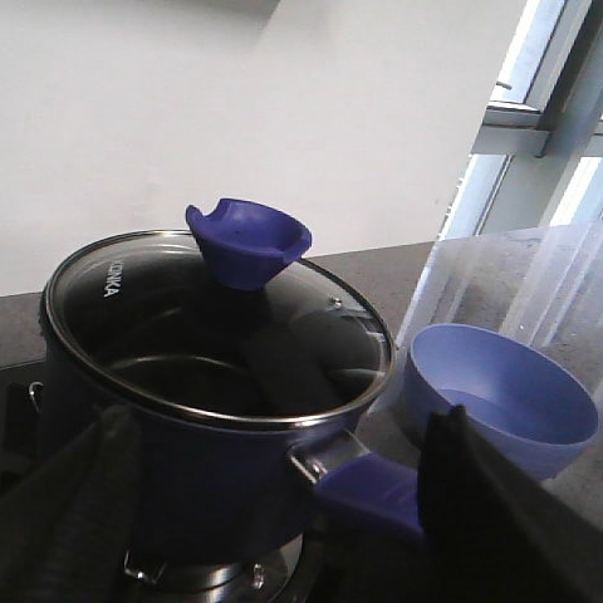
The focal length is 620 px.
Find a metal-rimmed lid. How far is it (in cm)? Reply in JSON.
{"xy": [289, 354], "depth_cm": 27.4}
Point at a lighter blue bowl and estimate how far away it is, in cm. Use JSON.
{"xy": [529, 407], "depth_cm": 52.3}
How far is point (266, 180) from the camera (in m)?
0.65
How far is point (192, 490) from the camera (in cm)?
24.4
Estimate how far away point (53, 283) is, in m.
0.28
